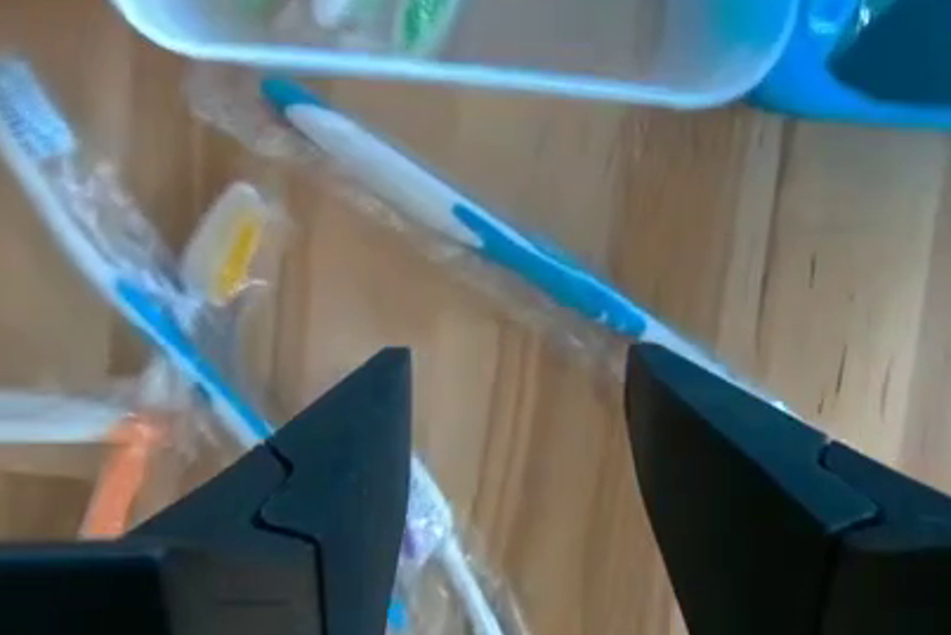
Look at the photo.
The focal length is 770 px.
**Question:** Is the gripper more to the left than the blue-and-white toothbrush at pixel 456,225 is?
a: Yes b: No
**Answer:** b

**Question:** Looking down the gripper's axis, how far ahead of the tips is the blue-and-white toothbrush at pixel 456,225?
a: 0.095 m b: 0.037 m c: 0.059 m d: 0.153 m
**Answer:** a

